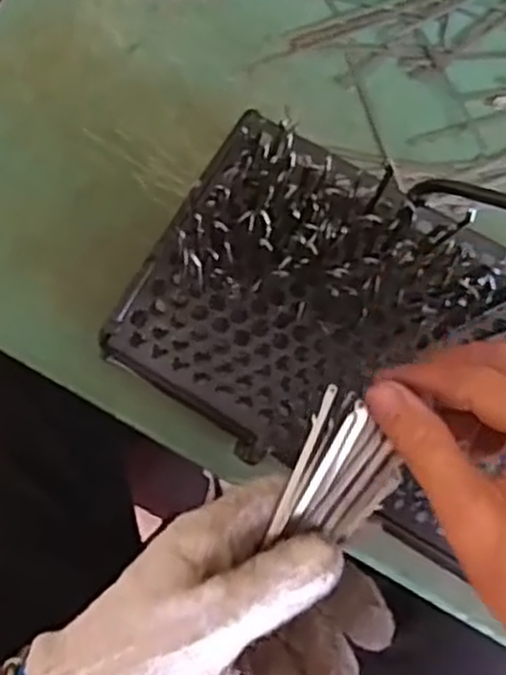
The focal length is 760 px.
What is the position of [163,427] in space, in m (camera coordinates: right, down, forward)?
(-0.052, 0.051, 0.445)

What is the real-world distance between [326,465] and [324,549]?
32 millimetres

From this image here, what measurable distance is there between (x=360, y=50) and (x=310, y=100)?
5.1 cm

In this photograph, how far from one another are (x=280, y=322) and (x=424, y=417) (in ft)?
0.322

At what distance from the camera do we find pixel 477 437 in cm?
33.5

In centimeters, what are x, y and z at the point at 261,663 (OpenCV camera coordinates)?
(0.3, 13.4, 33.6)

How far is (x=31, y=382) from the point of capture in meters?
0.541

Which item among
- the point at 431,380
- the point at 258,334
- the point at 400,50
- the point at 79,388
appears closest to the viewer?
the point at 431,380

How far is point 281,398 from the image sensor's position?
14.54 inches

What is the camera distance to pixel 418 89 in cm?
49.0

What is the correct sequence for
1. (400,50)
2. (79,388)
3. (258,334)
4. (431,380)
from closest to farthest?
(431,380)
(258,334)
(79,388)
(400,50)

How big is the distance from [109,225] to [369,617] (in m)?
0.268

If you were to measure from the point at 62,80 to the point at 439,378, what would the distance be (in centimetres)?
32.6

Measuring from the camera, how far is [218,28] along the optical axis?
1.612 feet

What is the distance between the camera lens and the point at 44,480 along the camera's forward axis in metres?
0.534

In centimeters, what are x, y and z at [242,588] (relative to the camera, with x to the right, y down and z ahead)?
(-0.4, 9.4, 30.4)

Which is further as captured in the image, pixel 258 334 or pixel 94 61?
pixel 94 61

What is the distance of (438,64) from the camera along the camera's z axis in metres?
0.492

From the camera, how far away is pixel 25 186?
46.8 cm

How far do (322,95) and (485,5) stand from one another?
0.446ft

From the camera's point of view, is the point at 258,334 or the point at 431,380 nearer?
the point at 431,380

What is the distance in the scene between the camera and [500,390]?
0.287m

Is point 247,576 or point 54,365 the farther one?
point 54,365
